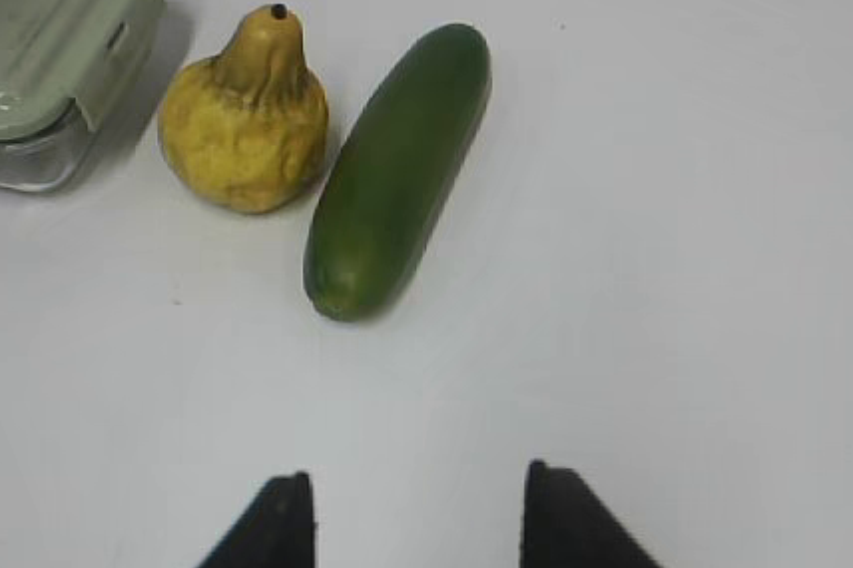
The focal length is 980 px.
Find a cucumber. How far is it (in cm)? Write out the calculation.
Location: (397, 166)
Endpoints: (341, 146), (448, 193)
Apparent size = √((448 - 341)² + (193 - 146)²) = 117 px
Actual size ≈ 5.2 cm
Depth = focal length · actual size / apparent size = 980 · 5.2 / 117 = 43.6 cm
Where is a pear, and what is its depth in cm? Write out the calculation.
Location: (246, 114)
Endpoints: (183, 180), (313, 72)
Apparent size = √((313 - 183)² + (180 - 72)²) = 169 px
Actual size ≈ 7.1 cm
Depth = focal length · actual size / apparent size = 980 · 7.1 / 169 = 41.2 cm
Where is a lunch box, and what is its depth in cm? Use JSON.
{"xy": [0, 48], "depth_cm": 40.3}
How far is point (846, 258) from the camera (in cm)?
43.7
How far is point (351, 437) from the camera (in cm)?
37.7
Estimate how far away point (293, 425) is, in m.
0.379
